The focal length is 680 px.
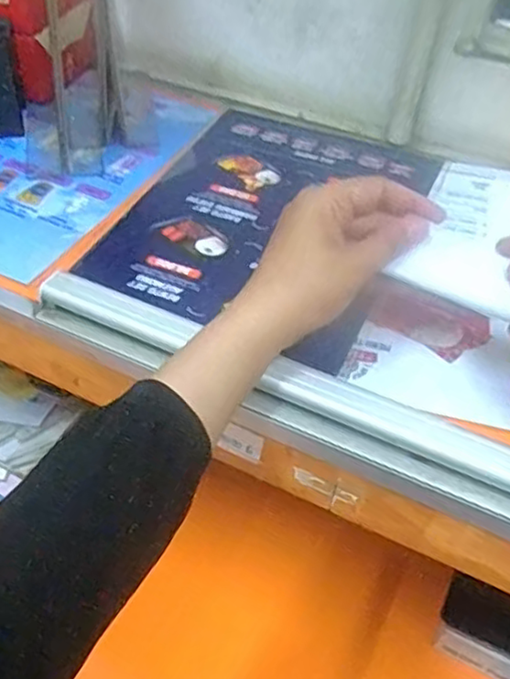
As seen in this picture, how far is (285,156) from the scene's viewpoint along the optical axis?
0.63 meters

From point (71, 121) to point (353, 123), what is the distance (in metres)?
0.27

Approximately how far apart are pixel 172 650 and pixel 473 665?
297mm

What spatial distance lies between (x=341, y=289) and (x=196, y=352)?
0.09m

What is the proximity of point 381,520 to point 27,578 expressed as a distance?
212 millimetres

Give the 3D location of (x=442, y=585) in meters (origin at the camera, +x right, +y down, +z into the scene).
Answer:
(0.193, 0.254, 0.692)

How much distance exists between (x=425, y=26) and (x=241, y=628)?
0.57 m

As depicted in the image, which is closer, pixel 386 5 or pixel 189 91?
pixel 386 5

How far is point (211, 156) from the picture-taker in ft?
2.02

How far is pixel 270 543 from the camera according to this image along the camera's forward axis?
2.339ft

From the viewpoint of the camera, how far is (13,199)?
560mm

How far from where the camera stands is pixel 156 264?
0.50 metres

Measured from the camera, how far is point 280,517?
725mm

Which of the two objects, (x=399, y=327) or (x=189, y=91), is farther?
(x=189, y=91)

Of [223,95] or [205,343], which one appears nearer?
[205,343]

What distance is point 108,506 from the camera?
1.124 feet

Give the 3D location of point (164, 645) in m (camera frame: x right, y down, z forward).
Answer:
(-0.088, 0.299, 0.630)

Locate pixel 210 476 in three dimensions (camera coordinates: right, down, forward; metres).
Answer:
(-0.048, 0.146, 0.707)

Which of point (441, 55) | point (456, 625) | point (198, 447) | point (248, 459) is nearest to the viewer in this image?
point (198, 447)

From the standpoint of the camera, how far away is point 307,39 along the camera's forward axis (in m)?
0.66

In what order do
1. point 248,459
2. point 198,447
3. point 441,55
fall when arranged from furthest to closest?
1. point 441,55
2. point 248,459
3. point 198,447

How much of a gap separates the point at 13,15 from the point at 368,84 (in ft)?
1.07

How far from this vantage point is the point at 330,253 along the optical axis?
0.39 metres
